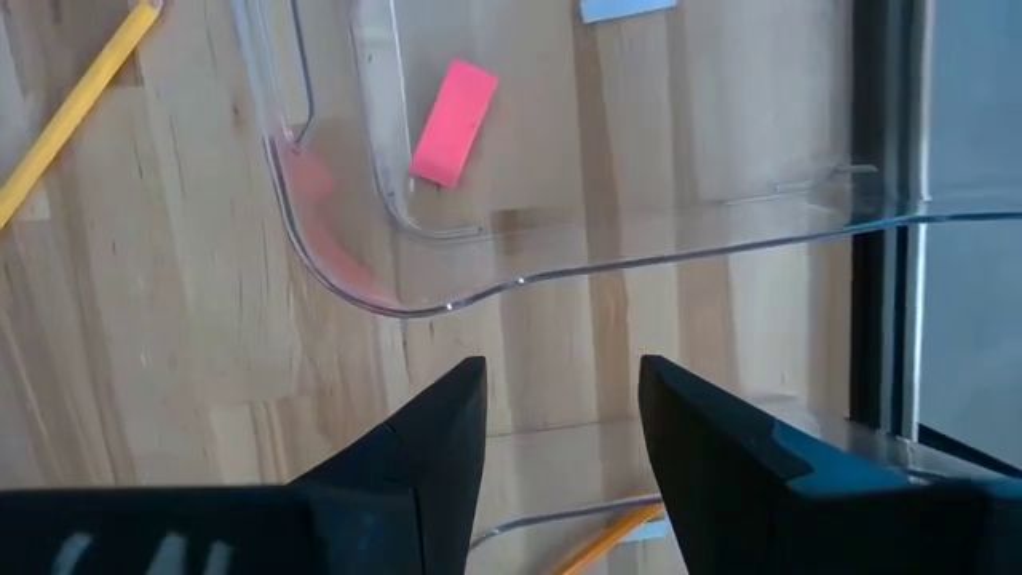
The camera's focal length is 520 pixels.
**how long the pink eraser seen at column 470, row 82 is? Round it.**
2 in

